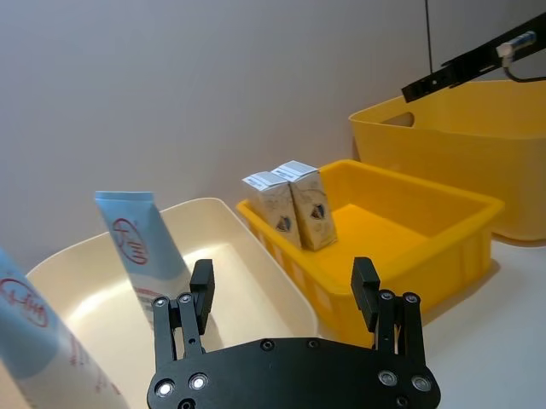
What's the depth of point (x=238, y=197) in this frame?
From the lens, point (x=238, y=197) is about 50.2 centimeters away.
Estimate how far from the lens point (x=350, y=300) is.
The estimated depth of point (x=350, y=300) from the camera is 23.9 centimeters.
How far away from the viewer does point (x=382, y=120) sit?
The z-distance from the camera to point (x=382, y=120) is 55.1 centimeters.
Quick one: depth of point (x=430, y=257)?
In camera coordinates, point (x=430, y=257) has a depth of 25.4 centimeters.
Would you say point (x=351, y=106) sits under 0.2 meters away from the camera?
no
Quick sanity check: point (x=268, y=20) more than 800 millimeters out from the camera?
no
